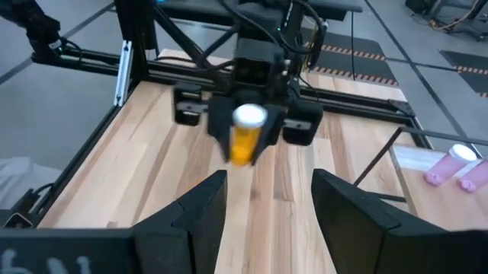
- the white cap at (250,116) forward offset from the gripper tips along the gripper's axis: 4.7 in
